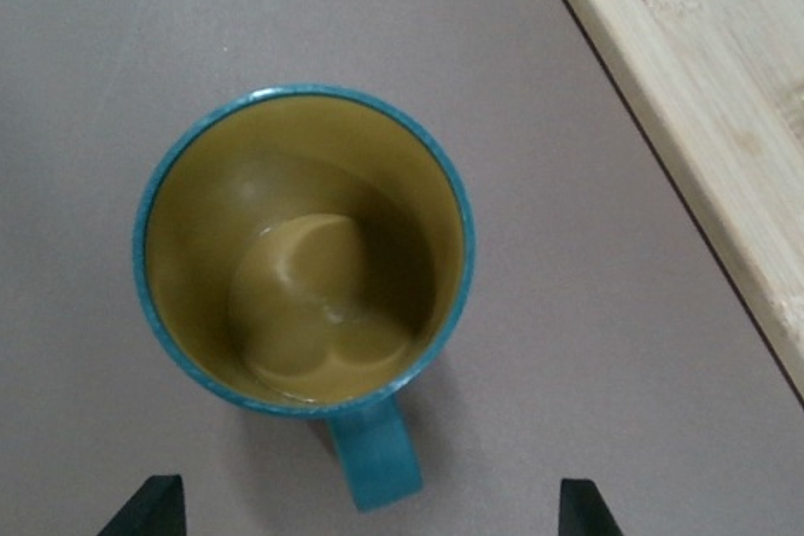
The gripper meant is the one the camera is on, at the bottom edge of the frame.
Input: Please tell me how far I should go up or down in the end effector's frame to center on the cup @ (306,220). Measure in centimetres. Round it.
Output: up: 7
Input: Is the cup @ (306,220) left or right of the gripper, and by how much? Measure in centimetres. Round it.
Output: left: 3
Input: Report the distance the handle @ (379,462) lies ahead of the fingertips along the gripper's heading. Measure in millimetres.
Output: 6
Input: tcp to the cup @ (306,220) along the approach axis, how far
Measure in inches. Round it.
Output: 4
